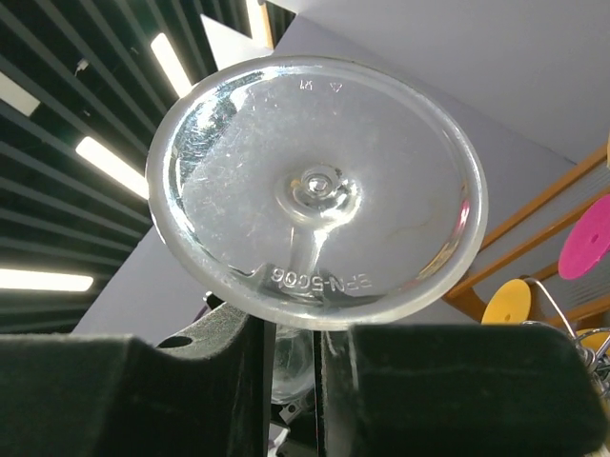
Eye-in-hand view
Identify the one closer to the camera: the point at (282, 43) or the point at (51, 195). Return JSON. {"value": "point at (282, 43)"}
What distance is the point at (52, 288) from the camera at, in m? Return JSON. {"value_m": 2.47}
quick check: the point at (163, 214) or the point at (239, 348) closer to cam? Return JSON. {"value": "point at (239, 348)"}
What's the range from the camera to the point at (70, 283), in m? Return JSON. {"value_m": 2.59}
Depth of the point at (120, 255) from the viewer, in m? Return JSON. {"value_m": 2.98}
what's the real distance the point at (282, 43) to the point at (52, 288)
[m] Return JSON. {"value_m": 2.45}
